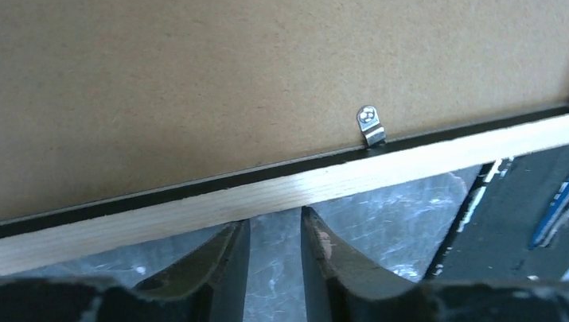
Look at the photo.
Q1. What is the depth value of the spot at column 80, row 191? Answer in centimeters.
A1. 12.4 cm

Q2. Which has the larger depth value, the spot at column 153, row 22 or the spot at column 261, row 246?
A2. The spot at column 261, row 246

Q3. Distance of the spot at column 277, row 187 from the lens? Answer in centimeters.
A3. 13.9 cm

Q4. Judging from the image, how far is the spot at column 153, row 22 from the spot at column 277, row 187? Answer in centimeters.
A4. 7.3 cm

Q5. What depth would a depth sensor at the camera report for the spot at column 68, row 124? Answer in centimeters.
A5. 11.2 cm

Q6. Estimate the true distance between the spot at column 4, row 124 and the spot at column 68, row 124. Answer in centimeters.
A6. 1.8 cm

